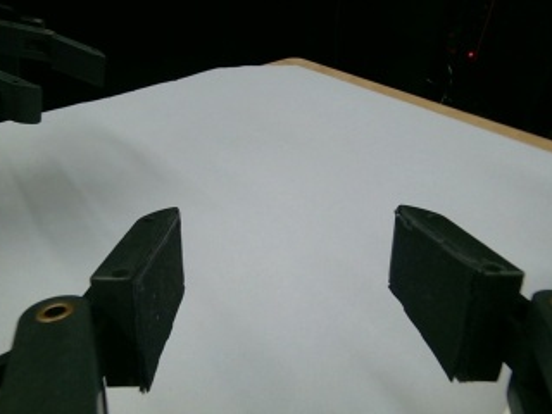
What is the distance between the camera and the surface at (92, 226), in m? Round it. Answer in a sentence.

It's about 0.29 metres away.

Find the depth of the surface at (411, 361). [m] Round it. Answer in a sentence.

The surface at (411, 361) sits about 0.21 metres away.

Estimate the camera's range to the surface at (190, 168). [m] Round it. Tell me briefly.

Close to 0.36 metres.

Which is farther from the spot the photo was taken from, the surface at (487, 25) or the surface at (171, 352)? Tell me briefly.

The surface at (487, 25).

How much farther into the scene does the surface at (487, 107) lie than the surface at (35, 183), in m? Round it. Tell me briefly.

1.48 metres more distance.

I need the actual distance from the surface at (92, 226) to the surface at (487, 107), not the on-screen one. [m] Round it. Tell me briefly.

approx 1.97 metres

